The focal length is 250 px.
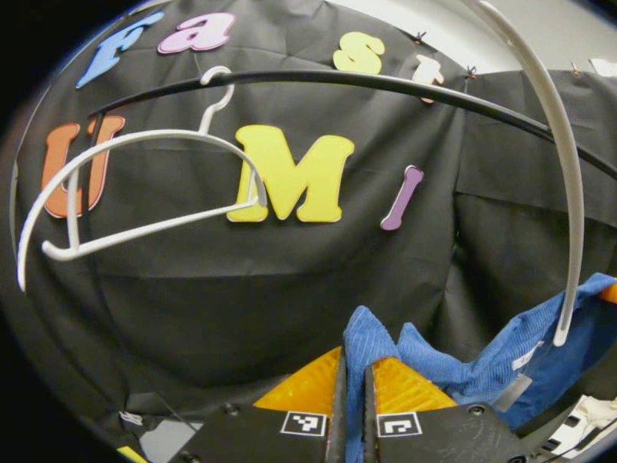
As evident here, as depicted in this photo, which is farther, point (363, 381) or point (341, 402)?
point (363, 381)

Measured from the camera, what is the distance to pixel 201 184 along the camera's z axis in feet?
1.818

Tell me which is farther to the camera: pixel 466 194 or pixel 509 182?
pixel 466 194

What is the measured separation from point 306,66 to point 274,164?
13.86 inches

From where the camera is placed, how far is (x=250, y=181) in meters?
0.397

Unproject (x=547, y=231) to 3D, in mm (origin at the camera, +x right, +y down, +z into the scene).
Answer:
(757, -15, 510)

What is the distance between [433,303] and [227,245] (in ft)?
3.064

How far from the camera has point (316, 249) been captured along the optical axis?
2.353 feet

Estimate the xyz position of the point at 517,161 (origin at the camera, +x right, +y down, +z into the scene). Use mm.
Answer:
(714, -301, 600)

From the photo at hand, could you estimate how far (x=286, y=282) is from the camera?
2.329ft

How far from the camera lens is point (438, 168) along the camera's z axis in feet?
2.737

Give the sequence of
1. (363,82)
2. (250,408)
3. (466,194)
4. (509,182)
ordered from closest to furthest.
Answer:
(250,408) → (363,82) → (509,182) → (466,194)

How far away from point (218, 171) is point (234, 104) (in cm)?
20.1

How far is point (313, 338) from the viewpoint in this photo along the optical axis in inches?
32.49

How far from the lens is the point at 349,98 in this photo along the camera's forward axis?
631 millimetres

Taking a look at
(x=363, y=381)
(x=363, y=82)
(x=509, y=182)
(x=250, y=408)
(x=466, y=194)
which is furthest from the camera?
(x=466, y=194)

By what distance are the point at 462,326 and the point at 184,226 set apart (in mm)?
1122

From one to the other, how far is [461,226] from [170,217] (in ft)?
3.393

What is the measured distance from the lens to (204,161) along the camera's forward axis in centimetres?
54.3

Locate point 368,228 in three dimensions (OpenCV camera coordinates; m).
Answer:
(0.192, -0.013, 0.771)

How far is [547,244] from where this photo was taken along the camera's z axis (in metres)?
0.512

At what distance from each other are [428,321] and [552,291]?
63.6 cm

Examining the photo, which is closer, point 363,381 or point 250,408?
point 250,408
